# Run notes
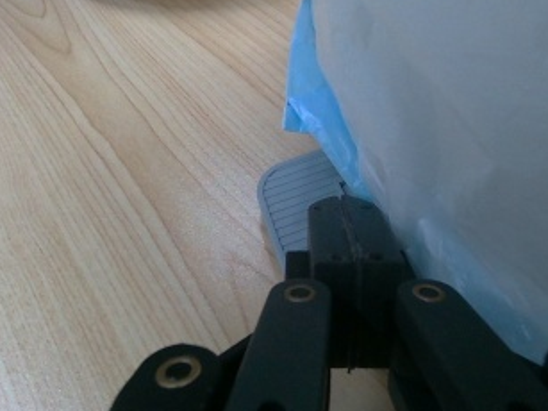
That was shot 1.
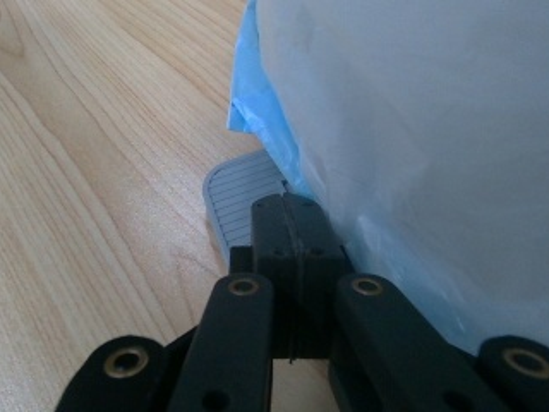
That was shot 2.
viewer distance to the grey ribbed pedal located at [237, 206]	12.0 cm
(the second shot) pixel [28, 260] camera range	11.6 cm
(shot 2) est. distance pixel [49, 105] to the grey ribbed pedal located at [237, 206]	10.7 cm
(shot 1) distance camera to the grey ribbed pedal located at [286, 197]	13.9 cm
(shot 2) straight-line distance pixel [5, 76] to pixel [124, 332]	14.3 cm
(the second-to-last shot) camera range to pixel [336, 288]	7.7 cm
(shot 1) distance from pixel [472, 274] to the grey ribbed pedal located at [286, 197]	7.1 cm
